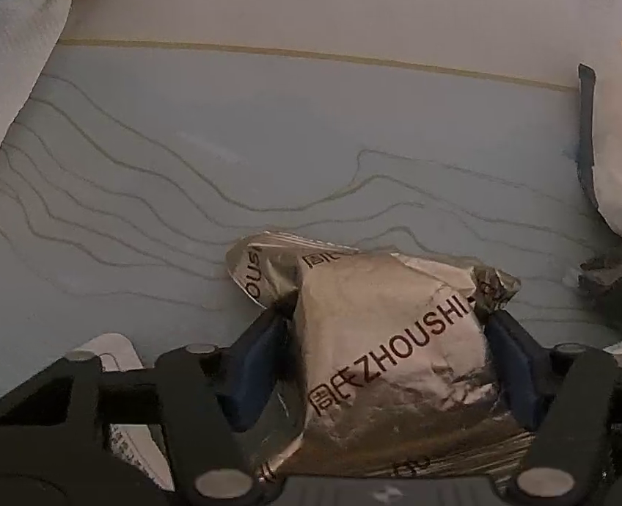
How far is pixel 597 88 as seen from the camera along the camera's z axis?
0.215 meters

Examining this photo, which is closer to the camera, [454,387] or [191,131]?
[454,387]

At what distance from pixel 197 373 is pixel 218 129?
0.135 meters

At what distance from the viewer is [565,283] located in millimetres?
194

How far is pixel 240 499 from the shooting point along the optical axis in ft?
0.205

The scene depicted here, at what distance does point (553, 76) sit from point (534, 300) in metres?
0.119

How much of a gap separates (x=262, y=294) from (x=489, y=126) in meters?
0.127

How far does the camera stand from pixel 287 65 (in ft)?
0.747

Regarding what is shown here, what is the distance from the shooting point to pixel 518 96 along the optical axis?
0.756 feet

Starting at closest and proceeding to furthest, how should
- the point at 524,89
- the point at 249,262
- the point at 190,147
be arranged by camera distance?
1. the point at 249,262
2. the point at 190,147
3. the point at 524,89

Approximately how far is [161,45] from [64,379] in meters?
0.180

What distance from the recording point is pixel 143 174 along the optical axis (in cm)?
20.1

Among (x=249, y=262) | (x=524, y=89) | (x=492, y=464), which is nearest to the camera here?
(x=492, y=464)

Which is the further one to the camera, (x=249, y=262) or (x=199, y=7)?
(x=199, y=7)

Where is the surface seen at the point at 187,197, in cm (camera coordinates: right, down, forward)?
(-4.6, -2.0, 19.8)

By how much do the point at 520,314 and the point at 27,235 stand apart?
18.3 centimetres

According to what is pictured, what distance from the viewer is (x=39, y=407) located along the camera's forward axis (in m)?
0.085

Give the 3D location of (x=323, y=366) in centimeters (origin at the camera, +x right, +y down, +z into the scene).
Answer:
(0.3, 2.7, 12.8)

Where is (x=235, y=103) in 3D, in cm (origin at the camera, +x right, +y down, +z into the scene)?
(-3.2, -6.0, 21.7)

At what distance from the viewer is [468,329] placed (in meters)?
0.129

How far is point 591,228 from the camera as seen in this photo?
20.4cm

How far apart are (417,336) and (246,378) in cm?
4.3

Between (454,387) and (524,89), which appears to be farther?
(524,89)
